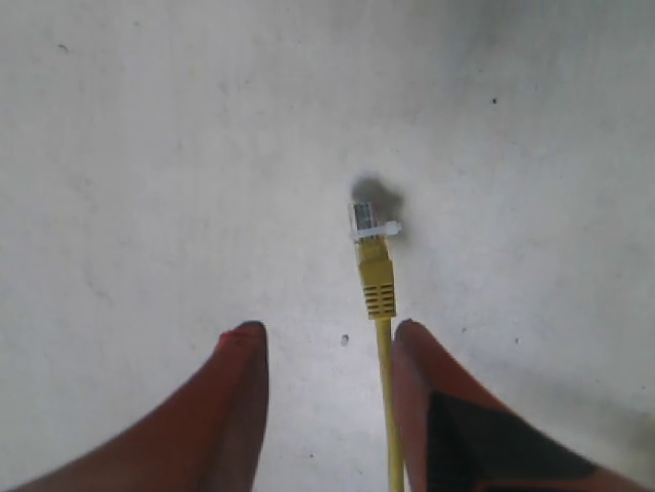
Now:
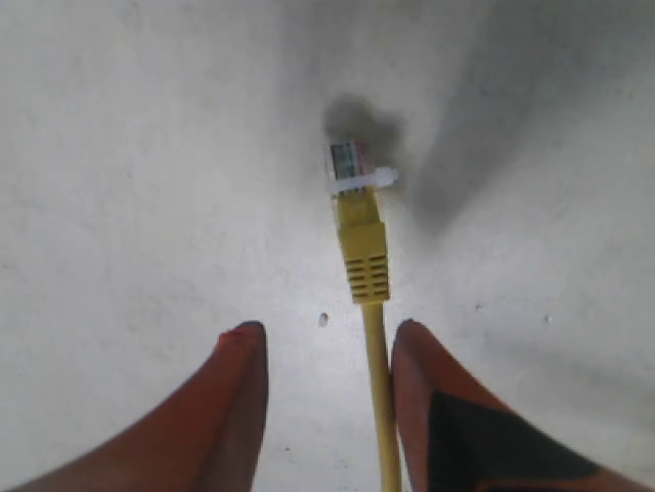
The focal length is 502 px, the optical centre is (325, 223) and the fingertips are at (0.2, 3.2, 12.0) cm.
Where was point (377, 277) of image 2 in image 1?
[386, 299]
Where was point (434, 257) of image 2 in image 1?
[430, 290]
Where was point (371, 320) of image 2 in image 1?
[381, 333]
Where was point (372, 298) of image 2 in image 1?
[382, 315]
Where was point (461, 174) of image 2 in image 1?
[449, 228]
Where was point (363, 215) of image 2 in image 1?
[377, 255]
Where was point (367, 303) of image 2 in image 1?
[379, 319]
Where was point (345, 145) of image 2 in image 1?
[364, 205]
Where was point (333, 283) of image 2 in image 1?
[353, 311]
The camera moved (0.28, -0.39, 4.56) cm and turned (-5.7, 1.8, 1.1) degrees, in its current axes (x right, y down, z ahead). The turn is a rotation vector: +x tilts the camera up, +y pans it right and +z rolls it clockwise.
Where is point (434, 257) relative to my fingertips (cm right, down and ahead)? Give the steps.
Same point in image 1: (430, 290)
Lens distortion: small
Without the rotation = (430, 290) rotated by (5.7, -1.8, -1.1) degrees = (414, 238)
Parallax in x = 414 - 434 = -20 px
Pixels from centre = 414 - 325 = 89 px
Depth = (focal length * move right - pixels from centre * move ahead) / parallax = (502 * 0.28 - 89 * 4.56) / (-20) = (140.56 - 405.84) / (-20) = -265.28 / (-20) = 13.3 cm
Right of the camera = (x - centre x) * depth / focal length = (434 - 325) * 13.3 / 502 = 2.9 cm
Down from the camera = (y - centre y) * depth / focal length = (257 - 223) * 13.3 / 502 = 0.9 cm
Offset = (right, down, depth) - fingertips = (2.9, 0.9, 13.3) - (0.2, 3.2, 12.0) = (2.7, -2.3, 1.3) cm
If I closed now, would that point be between the fingertips? no
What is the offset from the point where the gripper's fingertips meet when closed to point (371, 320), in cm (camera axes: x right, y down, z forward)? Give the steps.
Same point in image 1: (381, 333)
Lens distortion: small
Without the rotation = (381, 333) rotated by (5.7, -1.8, -1.1) degrees = (366, 280)
Parallax in y = 280 - 320 = -40 px
Pixels from centre = 280 - 223 = 57 px
Depth = (focal length * move down - pixels from centre * move ahead) / parallax = (502 * (-0.39) - 57 * 4.56) / (-40) = (-195.78 - 259.92) / (-40) = -455.7 / (-40) = 11.4 cm
Right of the camera = (x - centre x) * depth / focal length = (371 - 325) * 11.4 / 502 = 1.0 cm
Down from the camera = (y - centre y) * depth / focal length = (320 - 223) * 11.4 / 502 = 2.2 cm
Offset = (right, down, depth) - fingertips = (1.0, 2.2, 11.4) - (0.2, 3.2, 12.0) = (0.8, -1.0, -0.6) cm
If I closed now, would that point be between the fingertips? maybe
